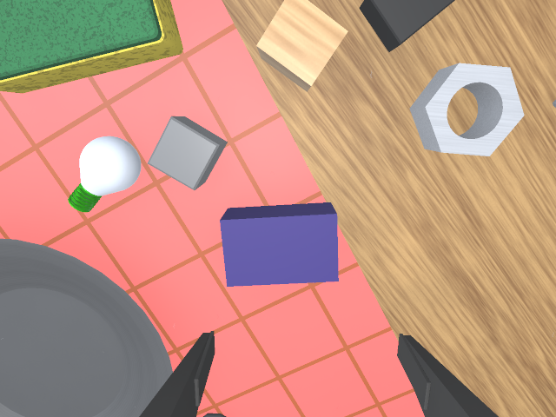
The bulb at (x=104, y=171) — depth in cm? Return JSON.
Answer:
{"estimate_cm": 15.6}
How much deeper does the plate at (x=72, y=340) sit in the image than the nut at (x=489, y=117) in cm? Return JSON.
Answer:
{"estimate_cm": 4.1}
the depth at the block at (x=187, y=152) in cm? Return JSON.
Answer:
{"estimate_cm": 15.5}
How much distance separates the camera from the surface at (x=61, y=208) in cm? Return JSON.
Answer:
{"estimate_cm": 18.8}
